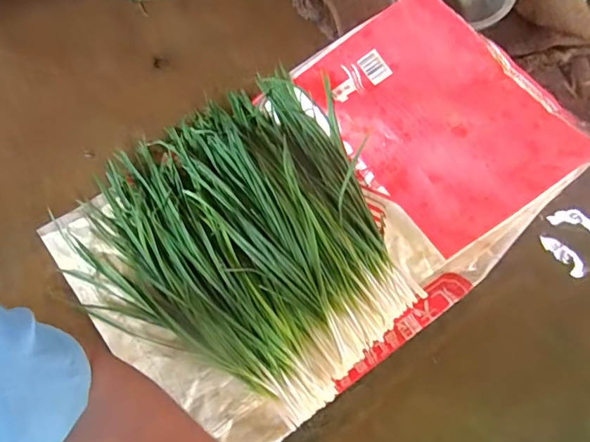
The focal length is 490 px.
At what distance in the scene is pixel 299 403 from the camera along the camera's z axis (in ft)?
2.087

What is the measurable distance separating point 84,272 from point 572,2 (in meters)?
0.964

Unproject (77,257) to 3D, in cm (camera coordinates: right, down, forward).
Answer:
(-31.9, 5.4, 68.1)

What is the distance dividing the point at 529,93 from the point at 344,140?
265 mm

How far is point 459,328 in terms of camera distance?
80.9 centimetres

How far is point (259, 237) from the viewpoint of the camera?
0.678 m

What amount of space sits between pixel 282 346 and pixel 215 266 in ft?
0.466

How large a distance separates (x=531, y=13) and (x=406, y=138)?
41.7 cm

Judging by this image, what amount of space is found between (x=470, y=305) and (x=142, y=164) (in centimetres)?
57.2

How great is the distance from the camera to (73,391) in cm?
27.2

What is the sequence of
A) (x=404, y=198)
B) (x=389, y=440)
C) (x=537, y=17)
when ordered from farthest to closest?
1. (x=537, y=17)
2. (x=404, y=198)
3. (x=389, y=440)

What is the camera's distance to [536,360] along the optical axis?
0.785 m

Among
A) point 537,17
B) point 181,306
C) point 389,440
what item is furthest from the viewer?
point 537,17

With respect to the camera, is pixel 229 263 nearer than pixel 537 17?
Yes

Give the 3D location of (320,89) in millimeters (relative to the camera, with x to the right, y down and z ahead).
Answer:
(36, -208, 799)

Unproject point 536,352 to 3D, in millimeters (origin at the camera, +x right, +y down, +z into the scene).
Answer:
(363, 203, 791)

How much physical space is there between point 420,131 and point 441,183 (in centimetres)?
9.3

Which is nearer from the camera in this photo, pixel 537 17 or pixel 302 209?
pixel 302 209

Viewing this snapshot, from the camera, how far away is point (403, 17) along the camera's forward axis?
2.608ft

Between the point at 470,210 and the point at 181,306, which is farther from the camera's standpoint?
the point at 470,210

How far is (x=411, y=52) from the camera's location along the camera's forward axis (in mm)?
804

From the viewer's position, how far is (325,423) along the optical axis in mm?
701

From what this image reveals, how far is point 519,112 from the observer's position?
2.519 feet
